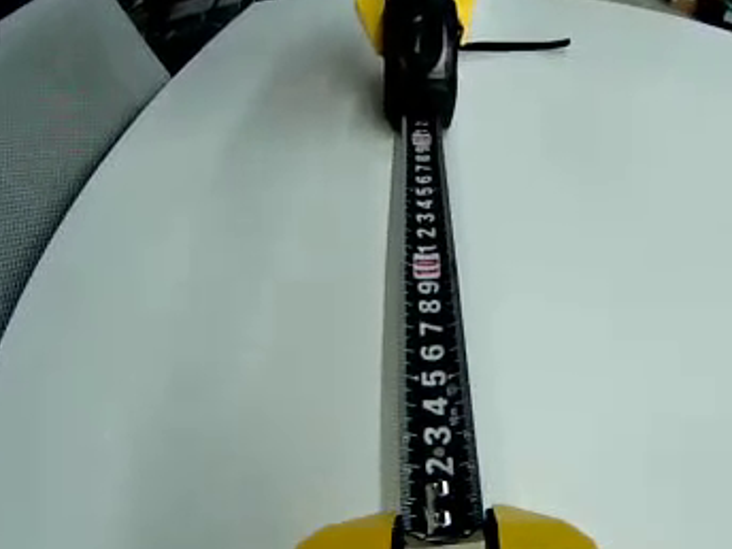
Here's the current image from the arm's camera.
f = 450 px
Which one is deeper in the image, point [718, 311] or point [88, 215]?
point [88, 215]

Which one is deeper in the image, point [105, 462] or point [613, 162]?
point [613, 162]

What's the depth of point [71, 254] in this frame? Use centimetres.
24.6 cm

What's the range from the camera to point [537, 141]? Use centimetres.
26.7 cm

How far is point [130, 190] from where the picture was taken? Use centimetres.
27.8 cm

